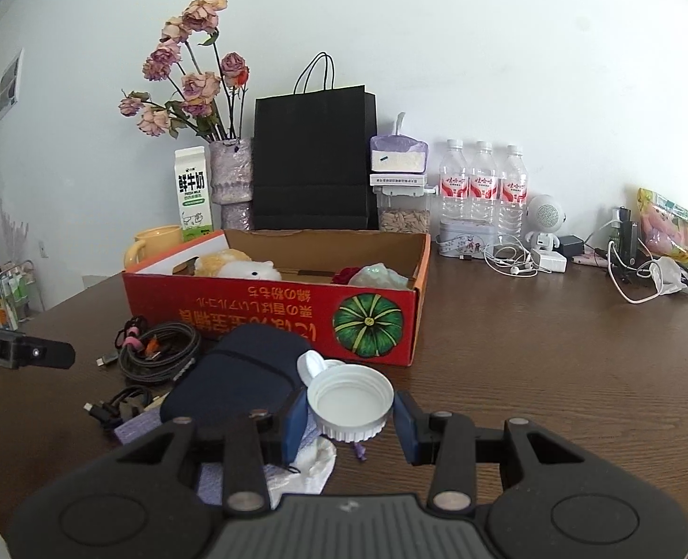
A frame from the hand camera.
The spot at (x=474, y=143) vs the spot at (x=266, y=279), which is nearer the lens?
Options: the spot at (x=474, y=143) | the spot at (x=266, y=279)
the spot at (x=266, y=279)

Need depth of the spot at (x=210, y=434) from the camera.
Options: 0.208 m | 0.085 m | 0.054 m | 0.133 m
0.085 m

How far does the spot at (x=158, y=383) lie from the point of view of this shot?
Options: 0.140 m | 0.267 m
0.267 m

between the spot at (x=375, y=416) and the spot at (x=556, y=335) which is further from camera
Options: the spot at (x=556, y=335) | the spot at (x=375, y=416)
the spot at (x=556, y=335)

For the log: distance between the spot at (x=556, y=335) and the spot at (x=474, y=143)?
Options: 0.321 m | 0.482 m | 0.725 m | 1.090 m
0.482 m

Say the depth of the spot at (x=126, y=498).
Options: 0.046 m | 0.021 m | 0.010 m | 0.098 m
0.046 m

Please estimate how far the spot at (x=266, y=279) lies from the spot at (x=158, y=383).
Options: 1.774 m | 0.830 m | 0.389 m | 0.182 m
0.182 m

